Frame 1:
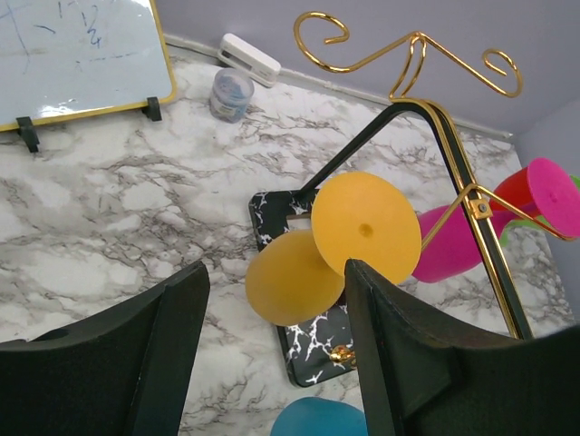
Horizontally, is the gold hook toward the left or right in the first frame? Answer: Right
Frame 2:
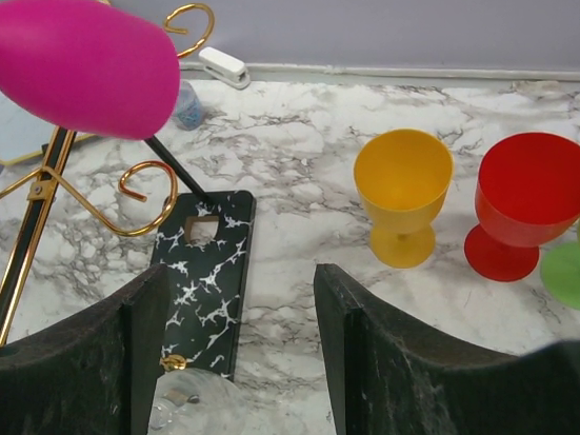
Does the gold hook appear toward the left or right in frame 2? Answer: Left
